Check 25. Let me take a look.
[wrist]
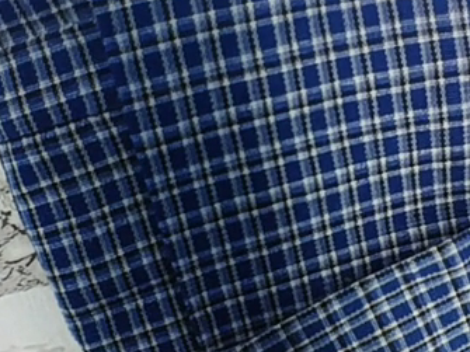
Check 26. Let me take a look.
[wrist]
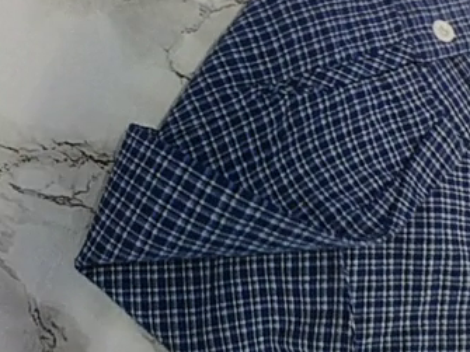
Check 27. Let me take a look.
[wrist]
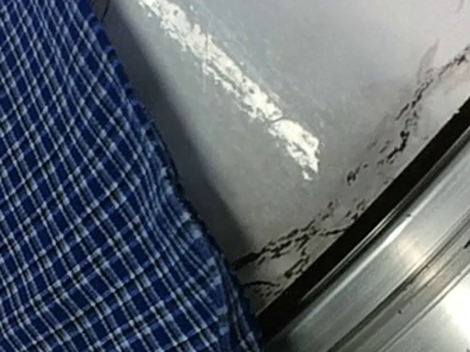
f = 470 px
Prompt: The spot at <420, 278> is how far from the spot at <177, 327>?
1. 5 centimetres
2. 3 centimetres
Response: 1.

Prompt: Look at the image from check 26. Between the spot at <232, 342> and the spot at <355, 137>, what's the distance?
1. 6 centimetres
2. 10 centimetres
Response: 2.

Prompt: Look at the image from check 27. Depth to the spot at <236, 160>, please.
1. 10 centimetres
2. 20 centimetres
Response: 1.

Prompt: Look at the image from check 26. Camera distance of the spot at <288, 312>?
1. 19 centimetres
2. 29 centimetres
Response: 1.

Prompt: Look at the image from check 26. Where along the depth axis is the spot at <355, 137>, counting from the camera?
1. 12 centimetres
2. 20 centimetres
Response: 2.

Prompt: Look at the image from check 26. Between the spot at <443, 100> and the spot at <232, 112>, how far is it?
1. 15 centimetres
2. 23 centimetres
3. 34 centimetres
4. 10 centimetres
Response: 4.

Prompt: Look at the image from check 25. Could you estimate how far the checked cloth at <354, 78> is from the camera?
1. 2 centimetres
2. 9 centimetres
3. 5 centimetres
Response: 2.

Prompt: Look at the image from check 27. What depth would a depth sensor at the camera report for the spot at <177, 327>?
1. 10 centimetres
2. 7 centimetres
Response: 1.

